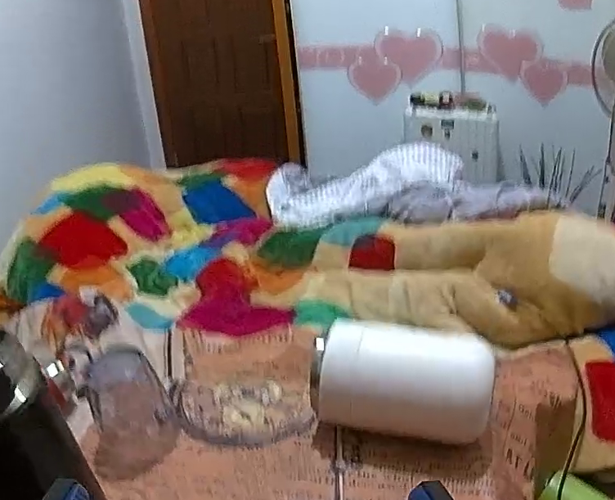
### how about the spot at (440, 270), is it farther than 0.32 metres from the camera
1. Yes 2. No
1

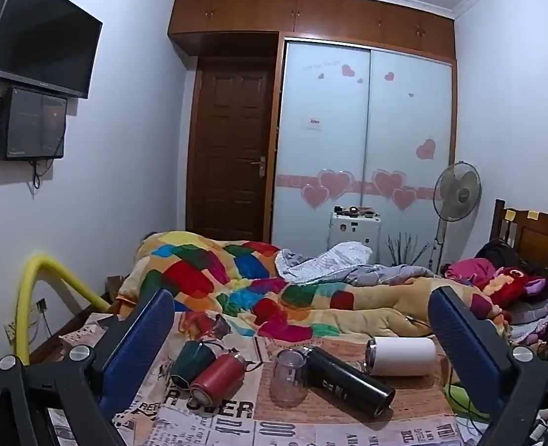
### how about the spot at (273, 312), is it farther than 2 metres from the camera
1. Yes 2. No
2

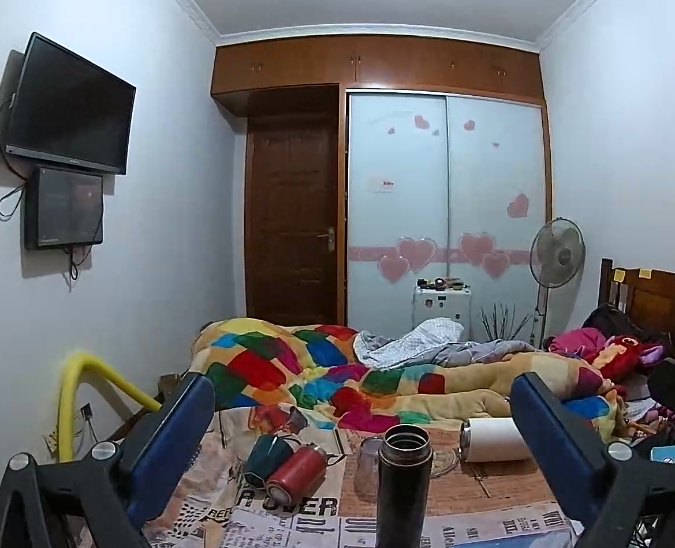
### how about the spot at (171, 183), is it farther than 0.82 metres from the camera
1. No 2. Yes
2

